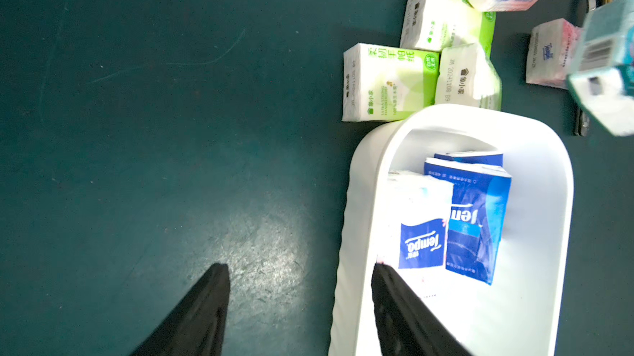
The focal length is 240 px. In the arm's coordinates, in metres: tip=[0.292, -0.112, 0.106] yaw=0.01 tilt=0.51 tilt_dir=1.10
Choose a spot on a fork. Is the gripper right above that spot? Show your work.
Fork: at (580, 124)
Going straight down, the gripper lands at: (272, 211)
Gap right in the picture ≈ 0.331 m
Gap up in the picture ≈ 0.064 m
Picture right, in the arm's axes = (cos(yaw), sin(yaw)) = (cos(0.01), sin(0.01)) = (1.000, 0.010)
Picture up, in the arm's axes = (-sin(yaw), cos(yaw)) = (-0.010, 1.000)
Move = gap right × picture right + gap up × picture up = 0.331 × (1.000, 0.010) + 0.064 × (-0.010, 1.000) = (0.330, 0.067) m
Goal = tip + move = (0.292, -0.112) + (0.330, 0.067) = (0.622, -0.045) m
Length of the move = √(0.330² + 0.067²) = 0.337 m
Lined up (within 0.02 m)? 0.337 ≥ 0.02, so no
